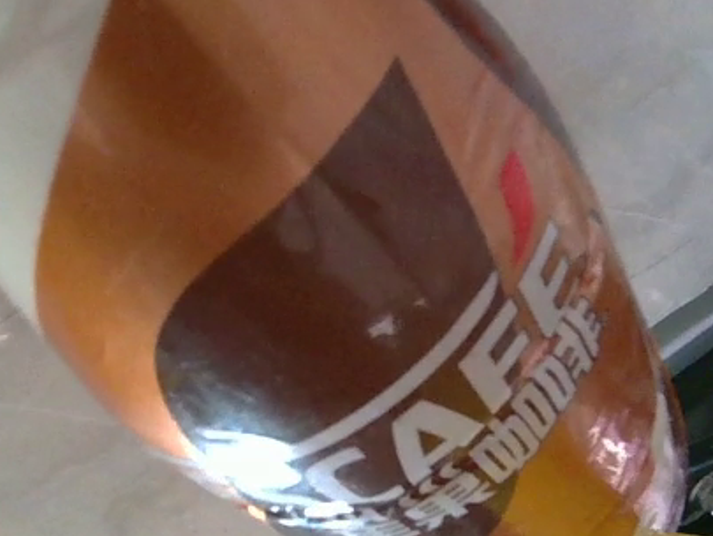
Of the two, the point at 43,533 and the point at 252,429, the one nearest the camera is the point at 252,429.
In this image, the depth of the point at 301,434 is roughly 6.2 centimetres.
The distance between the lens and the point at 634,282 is 15.8 centimetres.
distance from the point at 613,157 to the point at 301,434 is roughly 10.0 centimetres
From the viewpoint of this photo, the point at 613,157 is 13.9 centimetres away.
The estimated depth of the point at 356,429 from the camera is 6.2 centimetres.
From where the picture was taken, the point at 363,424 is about 6.2 centimetres away.
